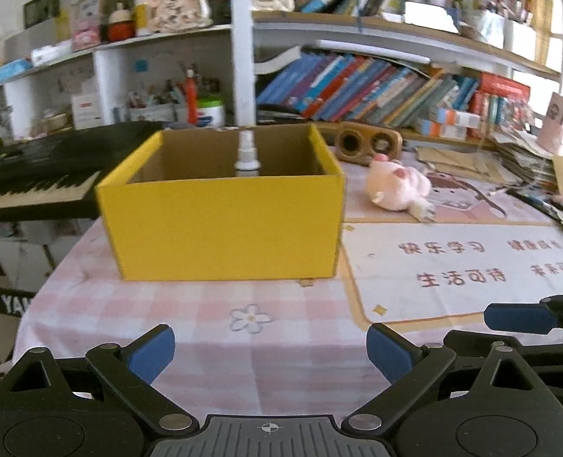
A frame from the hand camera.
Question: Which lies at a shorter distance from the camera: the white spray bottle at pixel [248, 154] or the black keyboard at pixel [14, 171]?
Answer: The white spray bottle.

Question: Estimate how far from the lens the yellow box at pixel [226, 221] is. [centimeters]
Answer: 30.0 cm.

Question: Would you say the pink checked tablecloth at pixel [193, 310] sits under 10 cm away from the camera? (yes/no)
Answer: No.

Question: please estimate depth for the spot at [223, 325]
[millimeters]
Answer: 286 mm.

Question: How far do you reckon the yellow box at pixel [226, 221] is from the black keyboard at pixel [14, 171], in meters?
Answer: 0.737 m.

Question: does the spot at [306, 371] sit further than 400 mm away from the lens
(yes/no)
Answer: No.

